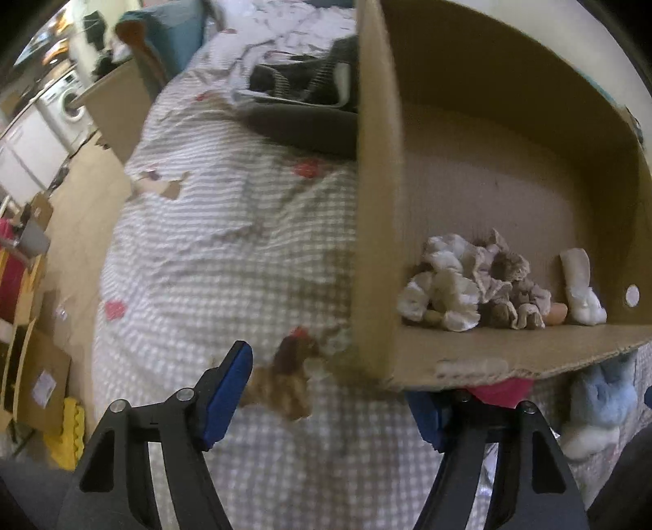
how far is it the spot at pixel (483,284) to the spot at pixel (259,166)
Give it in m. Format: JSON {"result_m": 0.186}
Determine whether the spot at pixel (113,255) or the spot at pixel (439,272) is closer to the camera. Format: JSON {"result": "spot at pixel (439,272)"}
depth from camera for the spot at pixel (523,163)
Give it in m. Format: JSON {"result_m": 0.153}
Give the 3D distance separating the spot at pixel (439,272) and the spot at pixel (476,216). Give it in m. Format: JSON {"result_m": 0.063}
